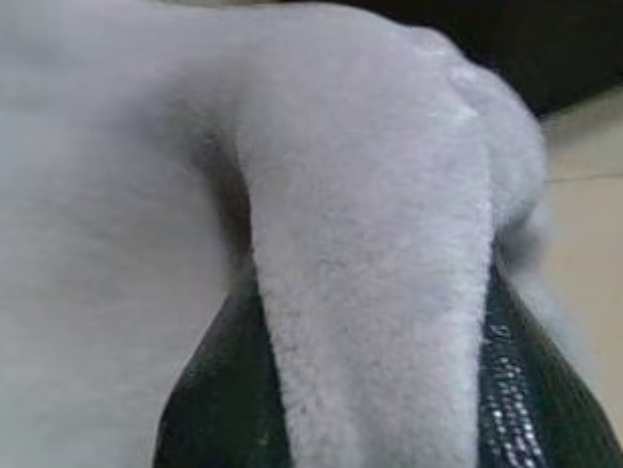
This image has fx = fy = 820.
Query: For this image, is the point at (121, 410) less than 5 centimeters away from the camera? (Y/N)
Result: N
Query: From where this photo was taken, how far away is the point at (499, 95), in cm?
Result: ~8.9 centimeters
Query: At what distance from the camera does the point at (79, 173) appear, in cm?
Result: ~11.4 centimeters
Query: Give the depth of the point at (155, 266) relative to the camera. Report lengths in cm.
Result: ~10.4 centimeters
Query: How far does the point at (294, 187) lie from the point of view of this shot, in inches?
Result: ~3.0 inches
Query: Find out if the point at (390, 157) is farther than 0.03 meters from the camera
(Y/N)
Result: Y
